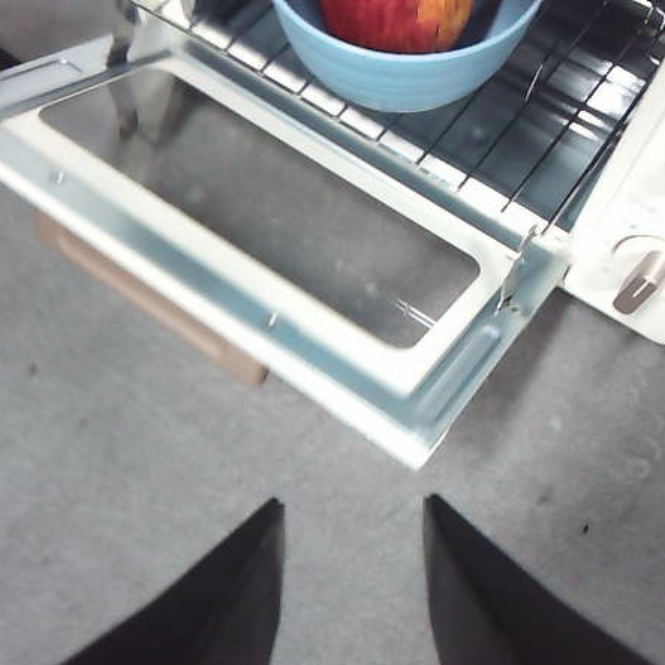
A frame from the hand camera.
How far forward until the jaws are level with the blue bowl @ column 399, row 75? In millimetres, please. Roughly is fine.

183

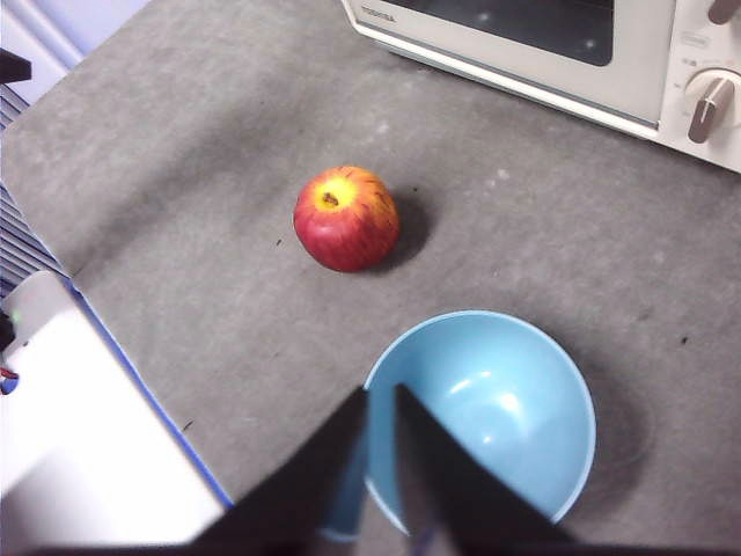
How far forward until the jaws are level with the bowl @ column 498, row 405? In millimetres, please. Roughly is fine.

162

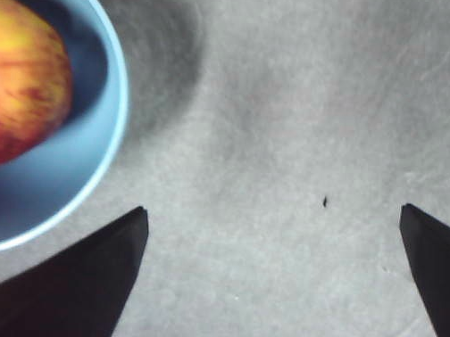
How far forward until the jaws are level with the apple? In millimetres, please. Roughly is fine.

34

